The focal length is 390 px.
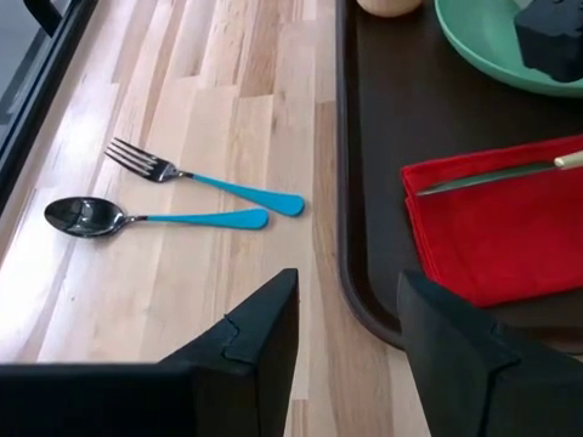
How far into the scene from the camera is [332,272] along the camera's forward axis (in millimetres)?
303

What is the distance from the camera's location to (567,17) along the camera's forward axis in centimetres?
20.2

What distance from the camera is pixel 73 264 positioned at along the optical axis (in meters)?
0.359

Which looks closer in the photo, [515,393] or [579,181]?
[515,393]

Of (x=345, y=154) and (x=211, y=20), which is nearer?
(x=345, y=154)

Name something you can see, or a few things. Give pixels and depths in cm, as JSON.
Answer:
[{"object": "spoon", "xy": [146, 219], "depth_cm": 36.5}]

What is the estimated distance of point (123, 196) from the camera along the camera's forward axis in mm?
386

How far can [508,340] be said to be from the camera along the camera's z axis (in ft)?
0.209

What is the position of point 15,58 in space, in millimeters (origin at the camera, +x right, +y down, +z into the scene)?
(-1429, -829, 2137)

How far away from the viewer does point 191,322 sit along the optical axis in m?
0.308

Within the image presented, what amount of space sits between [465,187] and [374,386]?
16.4 cm

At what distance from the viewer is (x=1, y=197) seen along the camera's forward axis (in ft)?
1.362

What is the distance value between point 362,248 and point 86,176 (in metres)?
0.289

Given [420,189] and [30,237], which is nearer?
[420,189]

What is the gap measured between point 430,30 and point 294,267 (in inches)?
11.72

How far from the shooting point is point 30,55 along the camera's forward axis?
2122mm

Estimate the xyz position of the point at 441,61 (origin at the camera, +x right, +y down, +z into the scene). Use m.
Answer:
(0.151, -0.158, 0.386)

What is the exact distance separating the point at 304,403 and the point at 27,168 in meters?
0.378
